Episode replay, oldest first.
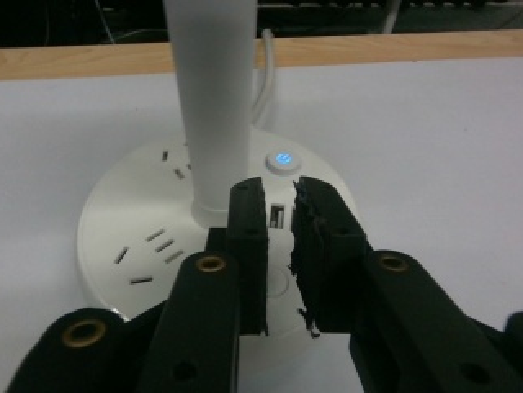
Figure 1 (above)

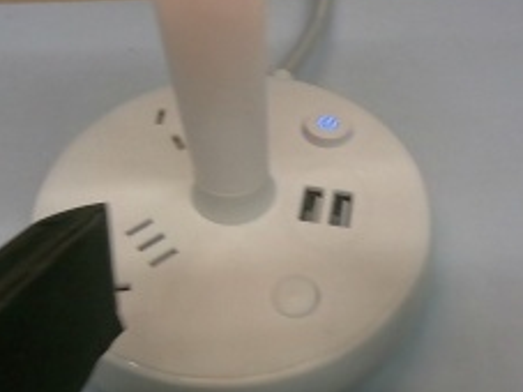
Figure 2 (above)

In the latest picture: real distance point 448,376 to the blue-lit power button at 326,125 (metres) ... 0.08
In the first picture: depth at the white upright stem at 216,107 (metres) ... 0.10
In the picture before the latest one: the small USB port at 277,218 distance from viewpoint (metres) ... 0.14
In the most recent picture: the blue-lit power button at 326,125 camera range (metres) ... 0.16
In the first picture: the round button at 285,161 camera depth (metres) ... 0.16
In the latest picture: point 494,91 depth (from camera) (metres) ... 0.22
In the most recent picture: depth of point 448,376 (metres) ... 0.14
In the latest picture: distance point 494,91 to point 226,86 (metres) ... 0.16
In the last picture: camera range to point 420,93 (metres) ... 0.22
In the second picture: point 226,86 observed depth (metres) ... 0.11
